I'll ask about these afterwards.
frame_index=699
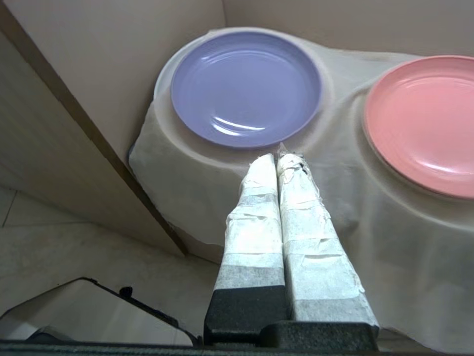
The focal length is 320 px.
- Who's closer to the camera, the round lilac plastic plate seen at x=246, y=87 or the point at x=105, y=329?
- The round lilac plastic plate seen at x=246, y=87.
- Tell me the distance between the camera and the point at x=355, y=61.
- About 46.4 centimetres.
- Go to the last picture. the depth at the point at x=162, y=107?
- About 42.9 centimetres.
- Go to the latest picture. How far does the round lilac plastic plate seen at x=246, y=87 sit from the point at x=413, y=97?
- About 21.5 centimetres.
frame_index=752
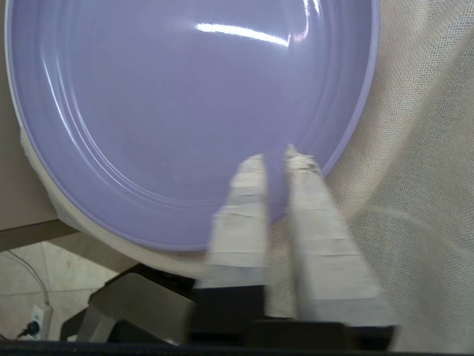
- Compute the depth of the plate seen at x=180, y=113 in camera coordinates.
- About 18.4 centimetres.
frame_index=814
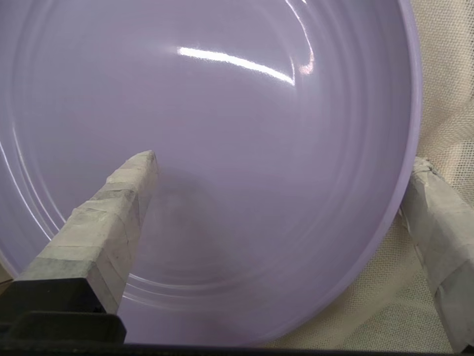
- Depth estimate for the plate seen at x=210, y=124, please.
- About 13.0 centimetres.
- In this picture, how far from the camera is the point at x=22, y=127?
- About 16.9 centimetres.
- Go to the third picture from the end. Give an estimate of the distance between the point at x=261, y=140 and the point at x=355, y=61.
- About 20.4 centimetres.
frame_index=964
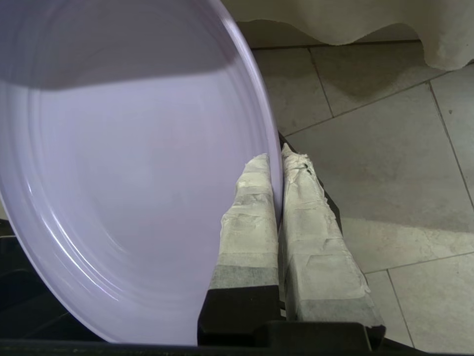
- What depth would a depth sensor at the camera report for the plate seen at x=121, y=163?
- About 19.5 centimetres.
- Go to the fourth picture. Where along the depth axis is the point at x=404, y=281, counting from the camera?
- About 62.1 centimetres.
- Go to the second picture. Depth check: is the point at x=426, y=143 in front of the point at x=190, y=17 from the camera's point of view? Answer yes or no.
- Yes.
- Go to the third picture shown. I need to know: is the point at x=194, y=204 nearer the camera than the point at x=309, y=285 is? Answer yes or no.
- No.
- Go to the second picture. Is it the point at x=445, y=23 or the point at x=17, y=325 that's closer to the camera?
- The point at x=445, y=23.
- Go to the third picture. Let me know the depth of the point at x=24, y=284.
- About 7.1 centimetres.
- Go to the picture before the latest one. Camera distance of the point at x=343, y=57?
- About 10.9 centimetres.
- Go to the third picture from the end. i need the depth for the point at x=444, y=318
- About 15.3 centimetres.
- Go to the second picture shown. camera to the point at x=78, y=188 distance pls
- About 19.3 centimetres.
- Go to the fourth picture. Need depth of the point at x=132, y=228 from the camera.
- About 20.1 centimetres.
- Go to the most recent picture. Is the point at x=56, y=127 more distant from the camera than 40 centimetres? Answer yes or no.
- No.
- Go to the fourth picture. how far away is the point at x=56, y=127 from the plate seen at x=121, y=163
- About 5.2 centimetres.
